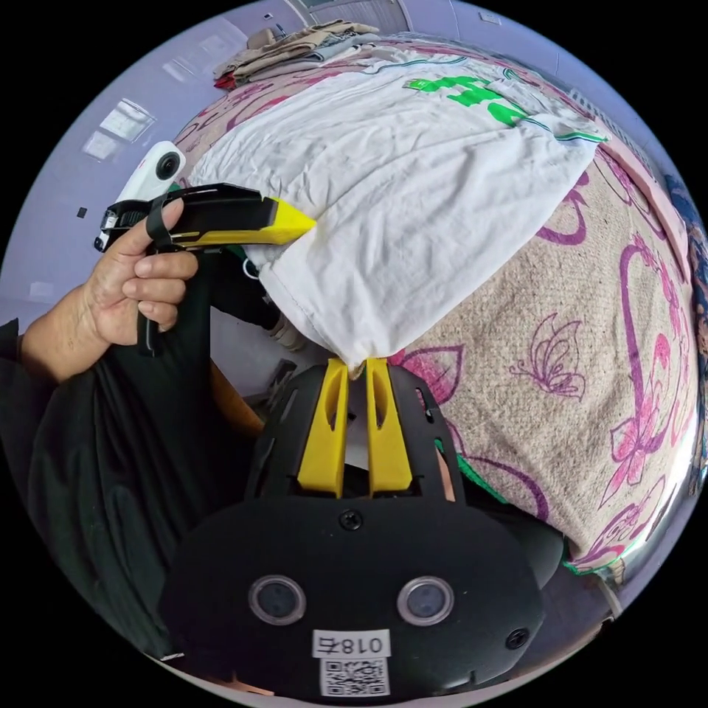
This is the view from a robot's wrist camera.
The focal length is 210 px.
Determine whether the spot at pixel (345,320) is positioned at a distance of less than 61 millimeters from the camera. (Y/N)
N.
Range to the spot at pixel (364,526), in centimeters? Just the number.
4.3
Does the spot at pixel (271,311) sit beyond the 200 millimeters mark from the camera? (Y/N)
Y.
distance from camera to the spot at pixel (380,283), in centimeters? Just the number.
13.7
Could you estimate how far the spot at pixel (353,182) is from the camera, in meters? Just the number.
0.134
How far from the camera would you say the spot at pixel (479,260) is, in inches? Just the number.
4.5
